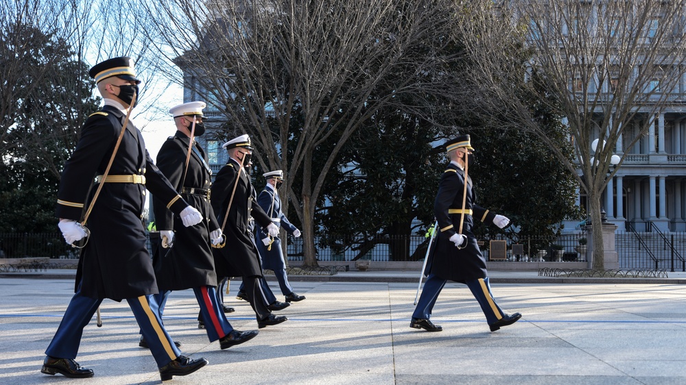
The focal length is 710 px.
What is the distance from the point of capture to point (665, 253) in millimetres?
36406

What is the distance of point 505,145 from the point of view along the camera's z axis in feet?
88.2

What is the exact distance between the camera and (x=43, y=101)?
2581 cm

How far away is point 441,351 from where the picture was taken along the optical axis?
6.46 metres

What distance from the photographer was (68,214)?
16.1 ft

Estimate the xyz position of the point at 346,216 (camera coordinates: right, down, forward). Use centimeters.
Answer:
(12, 92, 2680)

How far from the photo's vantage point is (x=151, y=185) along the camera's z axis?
221 inches

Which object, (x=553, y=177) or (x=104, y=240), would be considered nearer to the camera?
(x=104, y=240)

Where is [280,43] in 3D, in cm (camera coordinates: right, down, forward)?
(-173, -411, 1945)

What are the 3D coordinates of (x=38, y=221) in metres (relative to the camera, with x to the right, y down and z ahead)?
(-13.32, 1.27, 30.86)

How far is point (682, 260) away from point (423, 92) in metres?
11.5

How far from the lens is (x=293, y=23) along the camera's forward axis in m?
18.9

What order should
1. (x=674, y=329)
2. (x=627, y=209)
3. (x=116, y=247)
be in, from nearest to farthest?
(x=116, y=247) → (x=674, y=329) → (x=627, y=209)

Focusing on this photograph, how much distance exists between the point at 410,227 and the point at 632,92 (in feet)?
37.5

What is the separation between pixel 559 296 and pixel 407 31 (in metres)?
10.8

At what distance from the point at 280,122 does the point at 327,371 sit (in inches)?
650

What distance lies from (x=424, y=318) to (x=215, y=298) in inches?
98.9

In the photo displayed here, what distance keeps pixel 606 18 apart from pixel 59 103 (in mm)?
18502

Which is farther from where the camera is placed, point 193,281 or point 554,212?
point 554,212

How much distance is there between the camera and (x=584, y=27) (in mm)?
18906

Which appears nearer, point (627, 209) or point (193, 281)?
point (193, 281)

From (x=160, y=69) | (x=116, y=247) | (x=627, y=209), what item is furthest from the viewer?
(x=627, y=209)

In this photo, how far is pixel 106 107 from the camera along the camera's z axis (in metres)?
5.29
